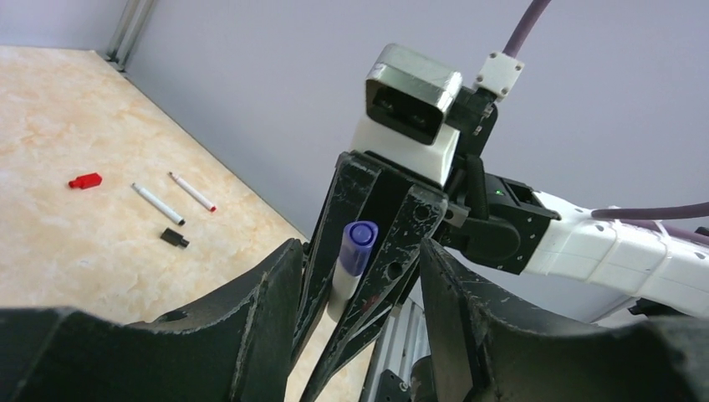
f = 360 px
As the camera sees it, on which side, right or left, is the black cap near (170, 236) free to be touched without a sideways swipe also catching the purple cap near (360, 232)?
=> left
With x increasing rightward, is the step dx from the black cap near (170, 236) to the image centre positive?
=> yes
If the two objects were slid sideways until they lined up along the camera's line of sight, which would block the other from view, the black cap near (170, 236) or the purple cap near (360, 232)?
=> the purple cap
